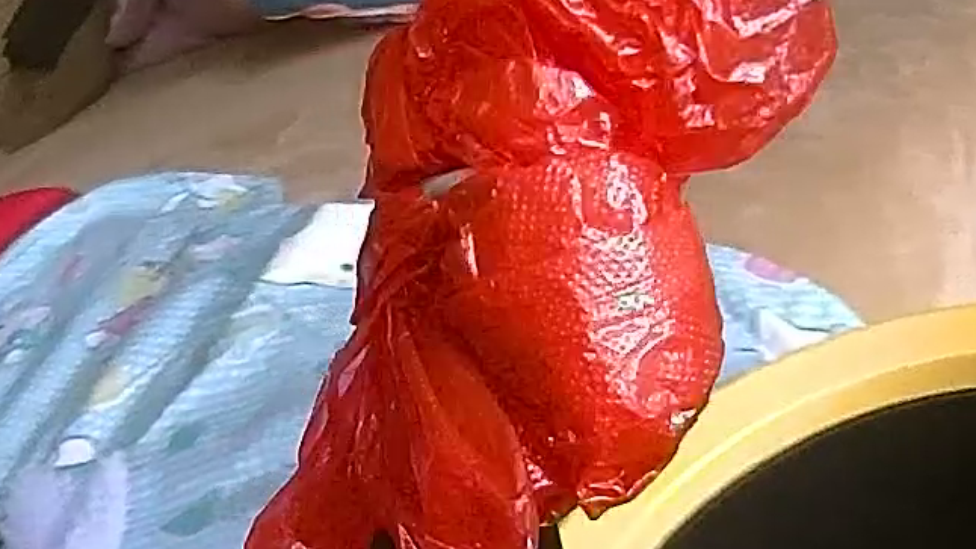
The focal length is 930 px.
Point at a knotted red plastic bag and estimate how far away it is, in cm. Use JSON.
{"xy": [571, 224], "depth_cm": 10.5}
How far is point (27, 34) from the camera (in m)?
1.55
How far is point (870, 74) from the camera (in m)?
0.51
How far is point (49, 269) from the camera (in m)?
0.67
